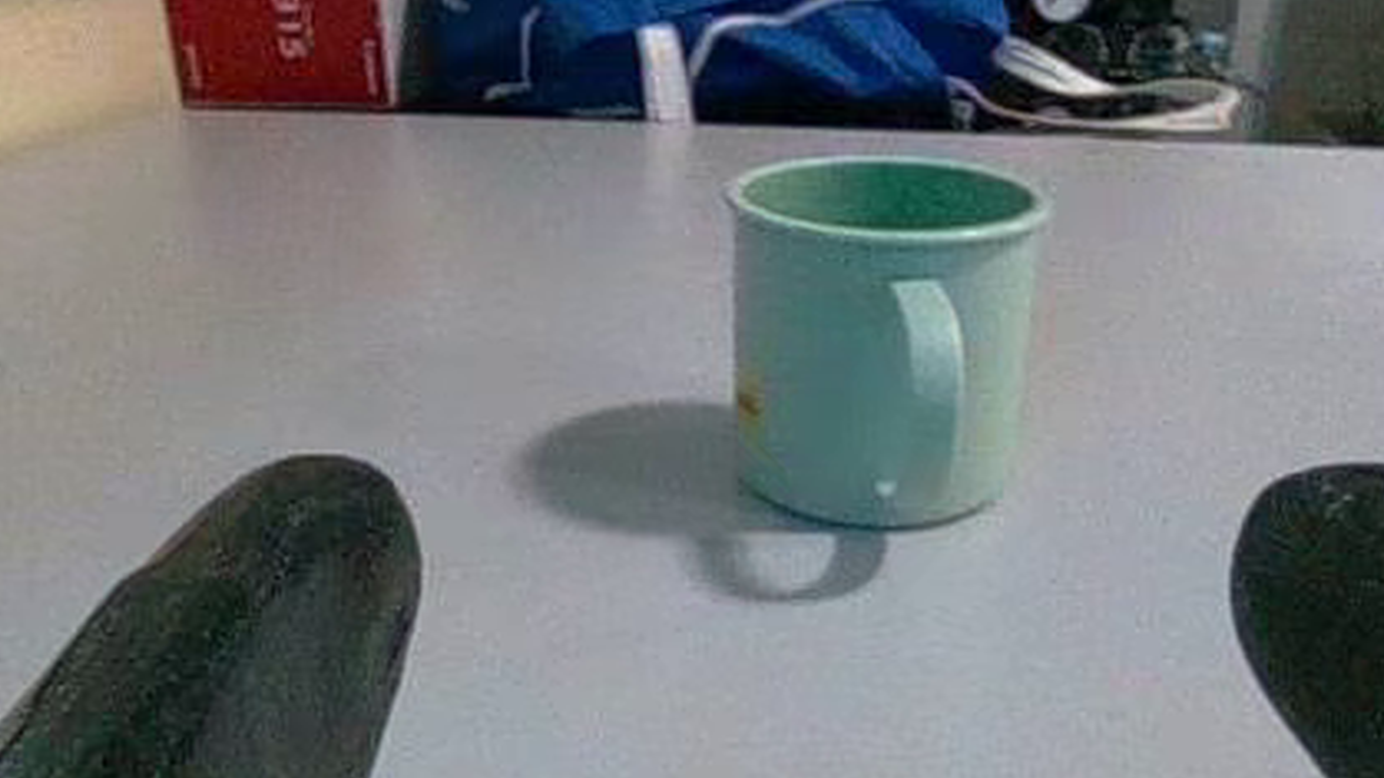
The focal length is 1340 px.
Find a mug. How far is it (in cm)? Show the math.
Location: (882, 283)
Edge pixels: (736, 342), (1028, 342)
Size in pixels = 1028 - 736 = 292 px
Physical size: about 7.4 cm
Depth = focal length * physical size / size in pixels = 1340 * 7.4 / 292 = 34.0 cm
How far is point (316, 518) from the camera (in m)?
0.087
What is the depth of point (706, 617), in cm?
30.7
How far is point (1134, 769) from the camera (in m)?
0.259
